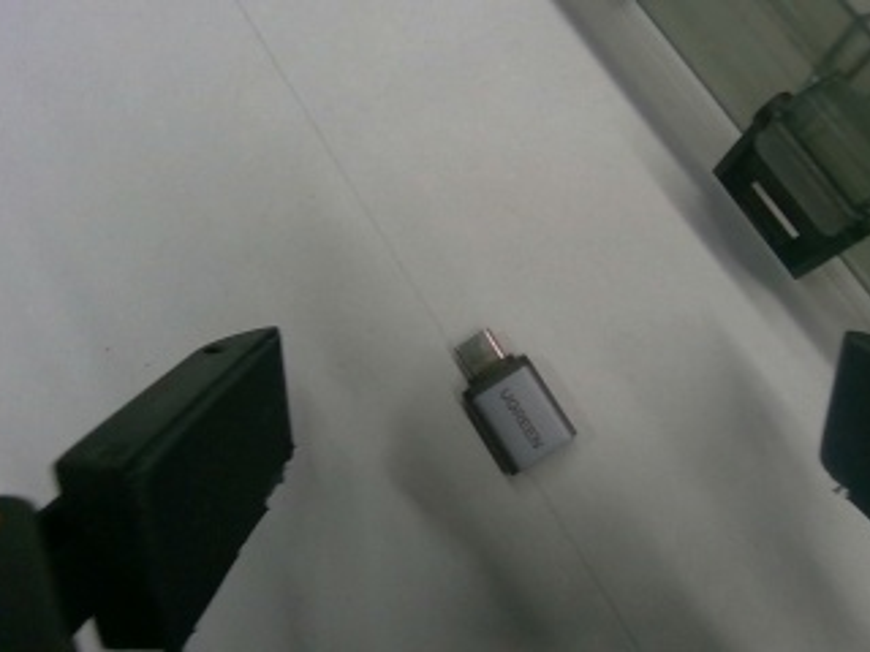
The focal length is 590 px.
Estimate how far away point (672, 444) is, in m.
0.12
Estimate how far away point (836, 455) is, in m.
0.09
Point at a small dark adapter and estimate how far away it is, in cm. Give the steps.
Position in the image: (517, 417)
Edge pixels: (467, 340), (543, 456)
Apparent size = sqrt((543 - 467)**2 + (456 - 340)**2) = 139 px
Actual size ~ 2.8 cm
Depth = focal length * actual size / apparent size = 590 * 2.8 / 139 = 11.9 cm
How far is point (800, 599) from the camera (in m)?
0.11
